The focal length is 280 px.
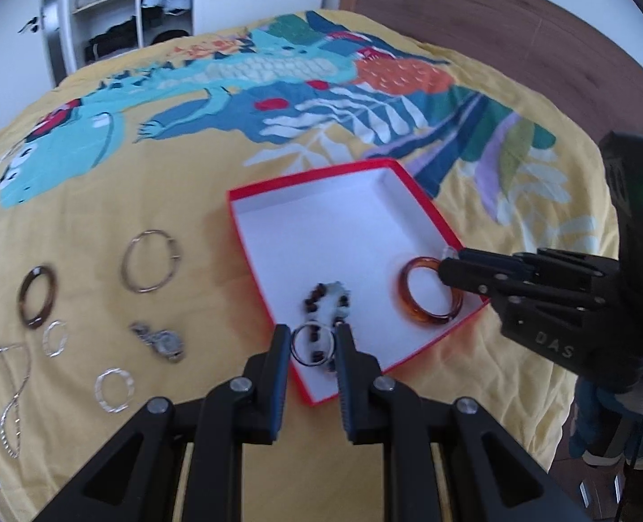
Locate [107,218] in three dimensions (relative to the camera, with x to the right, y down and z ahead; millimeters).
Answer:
(-254, -52, 253)

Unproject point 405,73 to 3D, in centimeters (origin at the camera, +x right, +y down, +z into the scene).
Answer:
(19.7, -43.5, 51.0)

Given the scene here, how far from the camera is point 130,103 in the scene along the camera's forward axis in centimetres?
40.4

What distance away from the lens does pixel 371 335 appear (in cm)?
23.6

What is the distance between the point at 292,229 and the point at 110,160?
12.35 inches

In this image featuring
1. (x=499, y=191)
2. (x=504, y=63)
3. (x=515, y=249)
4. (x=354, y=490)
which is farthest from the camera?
(x=504, y=63)

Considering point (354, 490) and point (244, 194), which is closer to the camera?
point (354, 490)

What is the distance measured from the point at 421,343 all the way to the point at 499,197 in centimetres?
29.6

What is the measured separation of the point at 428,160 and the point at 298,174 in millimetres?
232

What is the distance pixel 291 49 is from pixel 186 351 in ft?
2.909

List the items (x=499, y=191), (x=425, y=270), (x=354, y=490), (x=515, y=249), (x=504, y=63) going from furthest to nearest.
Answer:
(x=504, y=63) > (x=499, y=191) > (x=515, y=249) > (x=425, y=270) > (x=354, y=490)

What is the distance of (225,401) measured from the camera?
0.222 feet

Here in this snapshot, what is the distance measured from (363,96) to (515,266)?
1.610ft

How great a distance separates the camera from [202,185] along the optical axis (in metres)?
0.295

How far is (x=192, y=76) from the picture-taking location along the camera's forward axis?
484 millimetres

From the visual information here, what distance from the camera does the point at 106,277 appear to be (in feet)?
0.716

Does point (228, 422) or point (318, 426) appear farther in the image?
point (318, 426)

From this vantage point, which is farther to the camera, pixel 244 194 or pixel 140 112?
pixel 140 112

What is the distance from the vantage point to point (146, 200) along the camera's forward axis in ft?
0.903

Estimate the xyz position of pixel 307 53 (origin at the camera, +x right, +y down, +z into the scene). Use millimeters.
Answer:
(-35, -606, 637)

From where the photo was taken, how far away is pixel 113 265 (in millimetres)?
227

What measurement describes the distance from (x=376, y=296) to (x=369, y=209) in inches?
4.36

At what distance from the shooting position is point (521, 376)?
8.96 inches
